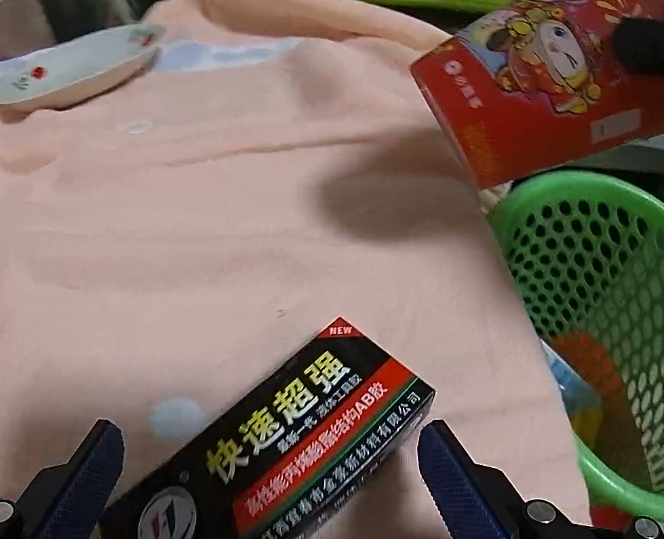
Question: From this vantage point, how far off is the black glue box at pixel [268, 472] in centimetres? Digits only.
Answer: 11.2

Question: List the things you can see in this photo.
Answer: There is a black box with Chinese text, a red package with a cartoon character, a green plastic basket, a white dish, a pink cloth and two gripper fingers.

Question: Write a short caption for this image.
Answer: A robot gripper reaches towards a boxed product lying on a soft pink cloth.

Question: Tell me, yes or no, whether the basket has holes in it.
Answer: Yes, the basket has holes in it.

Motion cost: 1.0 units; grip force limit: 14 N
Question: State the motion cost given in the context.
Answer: The motion cost is 1.0 units.

